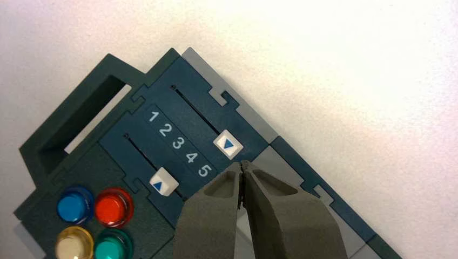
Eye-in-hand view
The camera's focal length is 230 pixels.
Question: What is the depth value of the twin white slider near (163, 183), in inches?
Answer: 6.6 in

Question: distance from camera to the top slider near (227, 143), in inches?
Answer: 6.6 in

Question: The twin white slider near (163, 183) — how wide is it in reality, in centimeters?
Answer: 1.9 cm

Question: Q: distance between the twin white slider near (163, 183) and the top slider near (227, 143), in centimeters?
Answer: 5.5 cm

